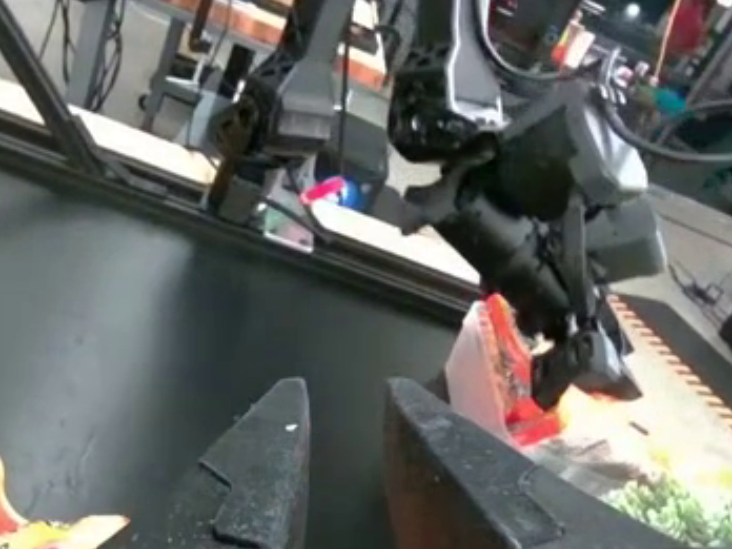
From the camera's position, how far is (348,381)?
1.770 ft

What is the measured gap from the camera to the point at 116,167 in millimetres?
618

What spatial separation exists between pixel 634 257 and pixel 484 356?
5.07 inches

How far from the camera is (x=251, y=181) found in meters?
0.631

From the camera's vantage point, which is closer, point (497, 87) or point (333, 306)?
point (497, 87)

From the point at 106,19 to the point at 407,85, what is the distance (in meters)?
1.348

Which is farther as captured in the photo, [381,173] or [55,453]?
[381,173]

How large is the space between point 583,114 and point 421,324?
0.990 feet

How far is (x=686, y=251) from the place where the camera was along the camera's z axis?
14.216 ft

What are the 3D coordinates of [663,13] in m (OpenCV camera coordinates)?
(1.741, -1.536, 4.266)

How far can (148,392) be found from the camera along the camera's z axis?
43.7 centimetres

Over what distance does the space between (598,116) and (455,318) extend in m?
0.314

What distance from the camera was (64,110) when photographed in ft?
1.899

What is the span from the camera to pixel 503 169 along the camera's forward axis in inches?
17.32

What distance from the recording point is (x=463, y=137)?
0.450 metres

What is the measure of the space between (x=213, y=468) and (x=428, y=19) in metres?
0.442

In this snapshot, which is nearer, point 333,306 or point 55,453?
point 55,453

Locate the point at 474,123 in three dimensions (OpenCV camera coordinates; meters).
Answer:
(0.067, -0.096, 0.448)

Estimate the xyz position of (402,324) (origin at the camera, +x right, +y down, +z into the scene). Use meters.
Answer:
(0.033, 0.048, 0.650)

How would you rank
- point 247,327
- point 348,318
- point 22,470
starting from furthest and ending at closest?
1. point 348,318
2. point 247,327
3. point 22,470

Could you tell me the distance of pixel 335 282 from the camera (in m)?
0.660

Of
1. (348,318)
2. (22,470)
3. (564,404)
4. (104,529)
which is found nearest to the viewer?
(104,529)

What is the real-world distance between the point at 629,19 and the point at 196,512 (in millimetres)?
4707
